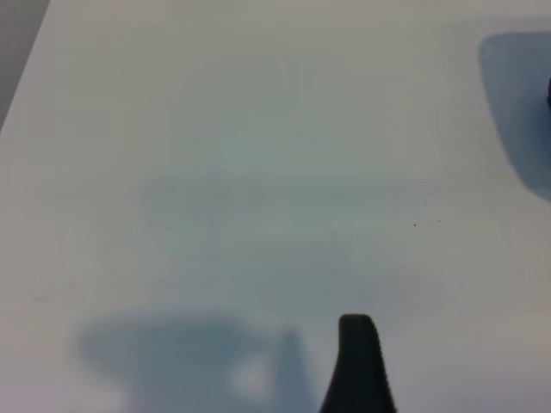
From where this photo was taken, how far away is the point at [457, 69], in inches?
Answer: Estimated at 21.9 in.
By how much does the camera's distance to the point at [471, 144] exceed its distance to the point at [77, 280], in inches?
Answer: 3.0 in behind.
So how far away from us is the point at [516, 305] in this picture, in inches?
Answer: Its depth is about 15.7 in.
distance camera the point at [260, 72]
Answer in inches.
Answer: Somewhere near 22.1 in.
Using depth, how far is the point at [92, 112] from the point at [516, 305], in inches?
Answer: approx 19.5 in
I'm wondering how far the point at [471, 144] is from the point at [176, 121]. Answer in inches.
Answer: They're about 13.2 in apart.
